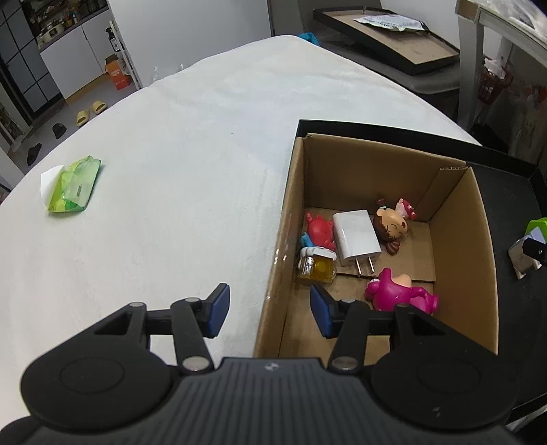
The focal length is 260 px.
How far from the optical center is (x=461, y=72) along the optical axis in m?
0.341

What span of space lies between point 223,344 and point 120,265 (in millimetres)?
157

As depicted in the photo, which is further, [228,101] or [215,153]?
[228,101]

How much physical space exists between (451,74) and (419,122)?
1.274ft

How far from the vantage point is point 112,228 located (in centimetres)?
29.0

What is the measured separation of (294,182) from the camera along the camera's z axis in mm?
172

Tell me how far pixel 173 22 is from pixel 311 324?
1541 millimetres

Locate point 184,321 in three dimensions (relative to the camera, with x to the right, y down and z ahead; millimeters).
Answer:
(-30, 33, 81)

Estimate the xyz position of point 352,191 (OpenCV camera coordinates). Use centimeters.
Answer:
(7.5, -3.5, 22.6)

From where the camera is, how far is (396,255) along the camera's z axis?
0.727 ft

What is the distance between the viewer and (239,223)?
0.883 ft

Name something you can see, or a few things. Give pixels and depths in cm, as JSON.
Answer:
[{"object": "brown cardboard box", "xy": [458, 246], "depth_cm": 17.1}, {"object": "white charger", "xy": [355, 237], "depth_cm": 21.5}]

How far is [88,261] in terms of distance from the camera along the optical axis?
269 millimetres

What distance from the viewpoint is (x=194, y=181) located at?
31.0cm

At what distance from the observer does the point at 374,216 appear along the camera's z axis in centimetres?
22.6

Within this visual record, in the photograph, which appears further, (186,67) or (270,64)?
(186,67)

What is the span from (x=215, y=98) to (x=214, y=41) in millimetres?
1181

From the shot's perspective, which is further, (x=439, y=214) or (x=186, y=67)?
(x=186, y=67)
